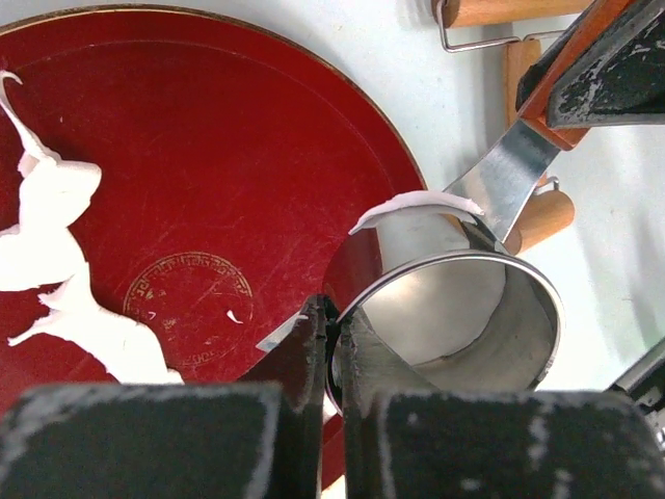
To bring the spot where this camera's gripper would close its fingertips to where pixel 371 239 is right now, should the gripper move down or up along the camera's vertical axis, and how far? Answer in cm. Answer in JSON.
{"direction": "up", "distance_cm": 2.2}

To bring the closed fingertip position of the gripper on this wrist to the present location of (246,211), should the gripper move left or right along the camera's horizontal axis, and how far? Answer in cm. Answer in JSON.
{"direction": "left", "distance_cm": 5.0}

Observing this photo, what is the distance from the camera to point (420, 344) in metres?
0.153

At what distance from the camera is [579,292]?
37.6 centimetres

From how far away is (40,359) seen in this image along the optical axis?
0.766 ft

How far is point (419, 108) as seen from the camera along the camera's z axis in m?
0.276

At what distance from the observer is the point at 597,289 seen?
1.259 ft

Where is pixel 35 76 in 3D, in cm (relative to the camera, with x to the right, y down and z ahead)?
(-13.2, -7.7, 20.1)

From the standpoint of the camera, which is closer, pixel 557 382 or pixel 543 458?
pixel 543 458

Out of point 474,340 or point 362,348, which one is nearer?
point 362,348

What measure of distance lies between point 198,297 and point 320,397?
200 millimetres

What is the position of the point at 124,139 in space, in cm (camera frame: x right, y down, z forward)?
(-10.2, -5.4, 22.1)

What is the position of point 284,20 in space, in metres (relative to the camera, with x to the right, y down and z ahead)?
(-0.025, -0.121, 0.235)

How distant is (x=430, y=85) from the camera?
27.5cm

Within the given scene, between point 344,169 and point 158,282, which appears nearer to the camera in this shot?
point 158,282

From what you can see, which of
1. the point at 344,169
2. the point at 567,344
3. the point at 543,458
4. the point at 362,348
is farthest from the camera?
the point at 567,344

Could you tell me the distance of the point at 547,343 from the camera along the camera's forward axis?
0.131m

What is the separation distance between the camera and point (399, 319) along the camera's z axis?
0.487 ft

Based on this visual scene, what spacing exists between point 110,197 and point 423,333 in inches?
6.66

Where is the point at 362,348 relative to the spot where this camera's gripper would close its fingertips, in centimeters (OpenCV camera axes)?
(0.5, 0.2, -5.1)

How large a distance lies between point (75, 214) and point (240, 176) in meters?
0.082

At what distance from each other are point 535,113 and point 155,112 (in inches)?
6.86

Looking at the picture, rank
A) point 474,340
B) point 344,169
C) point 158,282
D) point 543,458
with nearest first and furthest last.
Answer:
1. point 543,458
2. point 474,340
3. point 158,282
4. point 344,169

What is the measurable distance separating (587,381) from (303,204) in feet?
1.099

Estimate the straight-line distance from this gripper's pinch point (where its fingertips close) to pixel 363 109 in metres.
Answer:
0.133

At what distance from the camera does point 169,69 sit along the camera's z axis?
0.719ft
